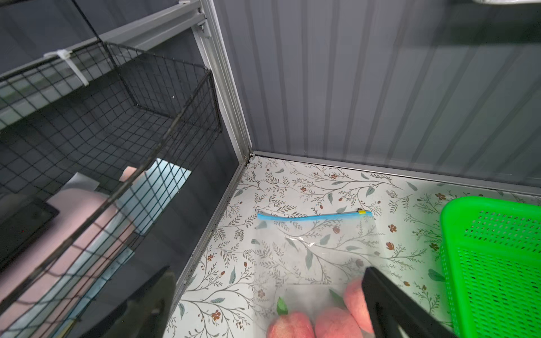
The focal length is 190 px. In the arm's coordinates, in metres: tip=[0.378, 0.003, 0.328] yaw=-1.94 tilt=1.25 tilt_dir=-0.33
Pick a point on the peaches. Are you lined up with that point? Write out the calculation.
Peaches: at (336, 323)
Where the gripper would land if lowered straight down: below the image
Error right in the image ~ 0.065 m
Error up in the image ~ 0.011 m
Image right, in the arm's axes = (cos(yaw), sin(yaw)) = (cos(-1.94), sin(-1.94)) = (-0.361, -0.933)
Image up, in the arm's axes = (-sin(yaw), cos(yaw)) = (0.933, -0.361)
Move = error right * image right + error up * image up = 0.065 * (-0.361, -0.933) + 0.011 * (0.933, -0.361) = (-0.013, -0.065) m
Goal = tip + move = (0.378, 0.003) + (-0.013, -0.065) = (0.365, -0.062) m
Distance to move = sqrt((-0.013)**2 + (-0.065)**2) = 0.066 m
Lined up (within 0.02 m)? 0.066 >= 0.02, so no
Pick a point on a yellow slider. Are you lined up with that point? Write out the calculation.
Yellow slider: at (361, 211)
Where the gripper would land if lowered straight down: below the image
Error right in the image ~ 0.177 m
Error up in the image ~ 0.211 m
Image right, in the arm's axes = (cos(yaw), sin(yaw)) = (cos(-1.94), sin(-1.94)) = (-0.361, -0.933)
Image up, in the arm's axes = (-sin(yaw), cos(yaw)) = (0.933, -0.361)
Move = error right * image right + error up * image up = 0.177 * (-0.361, -0.933) + 0.211 * (0.933, -0.361) = (0.133, -0.241) m
Goal = tip + move = (0.378, 0.003) + (0.133, -0.241) = (0.511, -0.238) m
Distance to move = sqrt(0.133**2 + (-0.241)**2) = 0.275 m
Lined up (within 0.02 m)? 0.275 >= 0.02, so no
